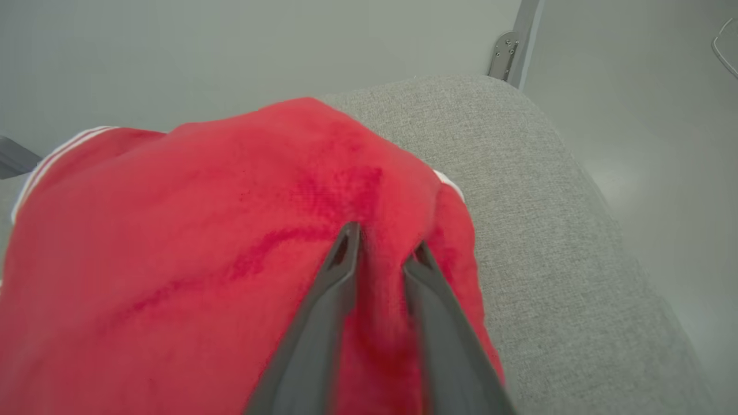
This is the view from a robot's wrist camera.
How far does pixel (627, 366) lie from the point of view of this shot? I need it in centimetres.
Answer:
Approximately 12.5cm.
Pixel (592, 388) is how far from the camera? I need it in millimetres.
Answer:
119mm, roughly.
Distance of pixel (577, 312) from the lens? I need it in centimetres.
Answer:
Its depth is about 13.5cm.
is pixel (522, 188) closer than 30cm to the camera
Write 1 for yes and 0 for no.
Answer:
1
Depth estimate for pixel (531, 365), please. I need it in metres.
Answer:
I'd say 0.123m.
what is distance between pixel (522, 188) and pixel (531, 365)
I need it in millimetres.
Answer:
The distance is about 94mm.
